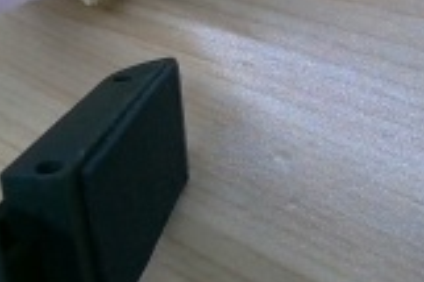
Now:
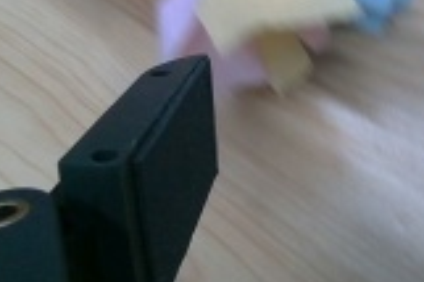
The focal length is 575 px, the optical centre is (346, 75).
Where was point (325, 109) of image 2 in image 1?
[167, 24]
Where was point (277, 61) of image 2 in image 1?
out of view
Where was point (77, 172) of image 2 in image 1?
on the gripper
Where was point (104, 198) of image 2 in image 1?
on the gripper
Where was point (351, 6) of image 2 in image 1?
out of view
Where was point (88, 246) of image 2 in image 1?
on the gripper
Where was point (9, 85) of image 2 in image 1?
out of view
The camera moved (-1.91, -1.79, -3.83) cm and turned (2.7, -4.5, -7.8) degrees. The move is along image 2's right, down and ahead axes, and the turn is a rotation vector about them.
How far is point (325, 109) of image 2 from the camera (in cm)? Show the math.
In image 1: (167, 24)
Lens distortion: small
Without the rotation = (167, 24) rotated by (-2.7, 4.5, 7.8) degrees = (222, 32)
Parallax in x = 222 - 325 = -103 px
Pixels from centre = 222 - 346 = -124 px
Depth = (focal length * move right - pixels from centre * move ahead) / parallax = (575 * (-1.91) - (-124) * (-3.83)) / (-103) = (-1098.25 - 474.92) / (-103) = -1573.17 / (-103) = 15.3 cm
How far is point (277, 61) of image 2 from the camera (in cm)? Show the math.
In image 1: out of view, so can't triangulate
Depth ~ 13.9 cm
